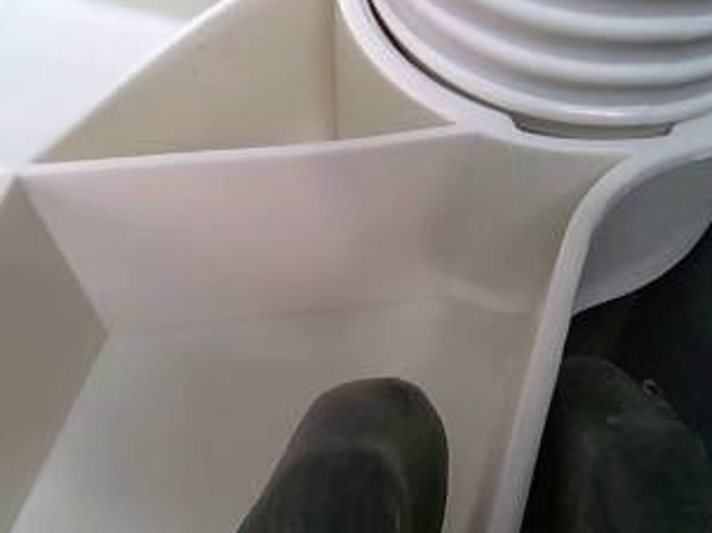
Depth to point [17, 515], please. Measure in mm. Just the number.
128

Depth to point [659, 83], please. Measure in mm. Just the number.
95

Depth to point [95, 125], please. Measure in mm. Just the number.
138

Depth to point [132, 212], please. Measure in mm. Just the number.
121

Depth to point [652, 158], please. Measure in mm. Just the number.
102

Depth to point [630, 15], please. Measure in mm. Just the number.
88

